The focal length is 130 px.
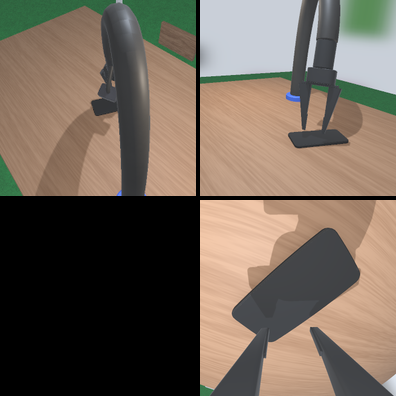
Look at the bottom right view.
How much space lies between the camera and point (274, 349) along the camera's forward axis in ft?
0.653

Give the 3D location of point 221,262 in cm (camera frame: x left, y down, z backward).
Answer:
(8.2, -3.8, -12.1)

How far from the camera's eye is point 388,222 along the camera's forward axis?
12.5cm

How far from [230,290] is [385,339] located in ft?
1.051

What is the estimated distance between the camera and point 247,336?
0.582ft

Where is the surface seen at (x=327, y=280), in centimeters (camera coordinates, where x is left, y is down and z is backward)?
(-3.4, -2.0, -14.4)

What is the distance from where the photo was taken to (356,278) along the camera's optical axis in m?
0.149

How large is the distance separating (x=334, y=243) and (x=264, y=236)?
0.071m

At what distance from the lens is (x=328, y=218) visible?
117 mm

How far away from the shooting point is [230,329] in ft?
0.545

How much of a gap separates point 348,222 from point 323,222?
3.0 cm

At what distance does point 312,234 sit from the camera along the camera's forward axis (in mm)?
124

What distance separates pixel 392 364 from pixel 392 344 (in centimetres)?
18.8

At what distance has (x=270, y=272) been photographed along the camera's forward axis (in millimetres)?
137

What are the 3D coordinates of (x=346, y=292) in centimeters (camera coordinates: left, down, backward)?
(-6.4, -0.7, -16.6)

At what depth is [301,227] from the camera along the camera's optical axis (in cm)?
11.8

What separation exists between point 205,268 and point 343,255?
6.05 inches
